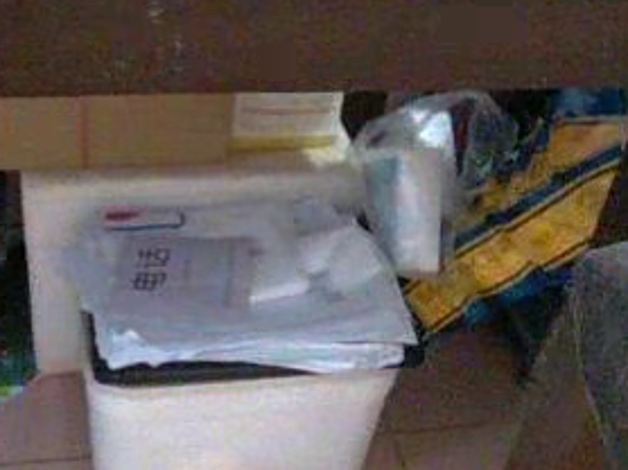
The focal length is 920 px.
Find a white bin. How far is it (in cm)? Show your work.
Location: (285, 437)
Endpoints: (90, 438), (371, 440)
Size in the image = √((371 - 90)² + (440 - 438)²) = 281 px
Real size ≈ 28.6 cm
Distance = focal length · real size / size in the image = 920 · 28.6 / 281 = 93.6 cm
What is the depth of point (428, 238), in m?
0.967
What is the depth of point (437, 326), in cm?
103.9
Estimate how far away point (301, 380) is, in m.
0.859
